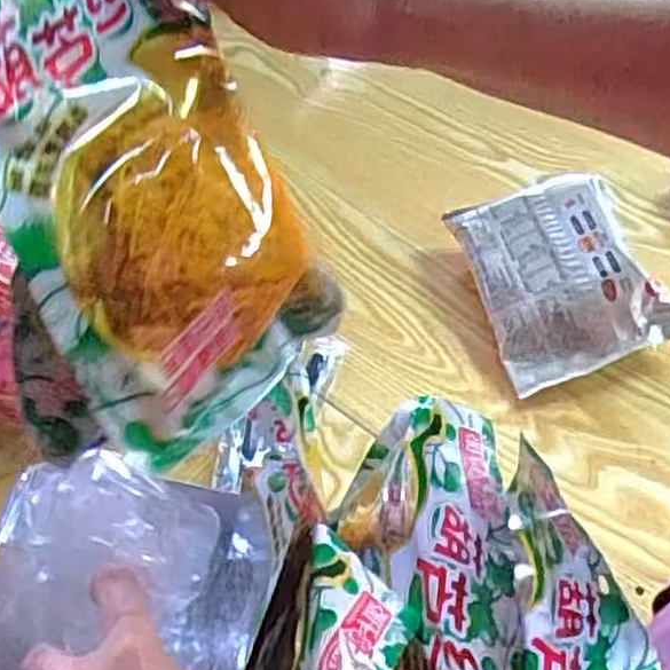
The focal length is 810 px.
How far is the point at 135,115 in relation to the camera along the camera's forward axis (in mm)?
308

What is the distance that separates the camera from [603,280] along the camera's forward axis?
0.633 metres

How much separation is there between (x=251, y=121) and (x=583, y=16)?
0.540m

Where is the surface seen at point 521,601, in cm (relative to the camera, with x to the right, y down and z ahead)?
(9.1, 12.9, 40.9)

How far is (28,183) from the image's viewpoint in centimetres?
27.7

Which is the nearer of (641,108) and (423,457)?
(641,108)

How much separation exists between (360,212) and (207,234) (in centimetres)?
47.3

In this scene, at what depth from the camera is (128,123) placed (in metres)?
0.307

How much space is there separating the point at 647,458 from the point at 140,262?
0.439 meters

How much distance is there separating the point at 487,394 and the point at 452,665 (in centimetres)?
30.7

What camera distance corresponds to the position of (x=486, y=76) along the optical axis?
359mm

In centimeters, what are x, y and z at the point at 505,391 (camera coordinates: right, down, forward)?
(13.3, 4.3, 63.9)

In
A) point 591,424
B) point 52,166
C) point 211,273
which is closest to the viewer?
point 52,166

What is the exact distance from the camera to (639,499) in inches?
22.89

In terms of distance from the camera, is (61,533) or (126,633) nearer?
(126,633)

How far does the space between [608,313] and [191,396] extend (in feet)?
1.372

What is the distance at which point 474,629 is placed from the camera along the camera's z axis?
1.203ft

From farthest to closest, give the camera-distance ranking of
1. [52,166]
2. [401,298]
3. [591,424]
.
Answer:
[401,298]
[591,424]
[52,166]

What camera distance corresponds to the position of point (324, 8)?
0.331 metres

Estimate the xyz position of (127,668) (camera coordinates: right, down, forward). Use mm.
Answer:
(-83, 133, 334)

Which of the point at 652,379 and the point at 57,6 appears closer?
the point at 57,6

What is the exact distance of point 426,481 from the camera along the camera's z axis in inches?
16.11

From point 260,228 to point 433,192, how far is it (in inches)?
18.97
